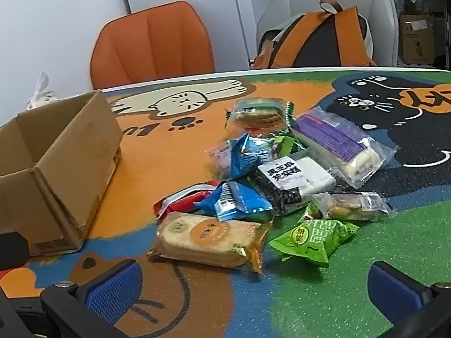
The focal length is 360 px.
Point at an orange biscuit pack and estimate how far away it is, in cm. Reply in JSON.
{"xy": [212, 238], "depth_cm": 26.4}
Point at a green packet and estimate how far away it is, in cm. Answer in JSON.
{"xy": [312, 238], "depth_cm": 24.3}
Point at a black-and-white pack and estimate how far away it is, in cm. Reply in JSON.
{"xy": [293, 178], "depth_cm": 30.1}
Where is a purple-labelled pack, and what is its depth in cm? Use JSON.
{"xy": [338, 143], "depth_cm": 34.2}
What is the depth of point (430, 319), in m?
0.069
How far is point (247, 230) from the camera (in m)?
0.265
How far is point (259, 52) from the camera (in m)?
1.038
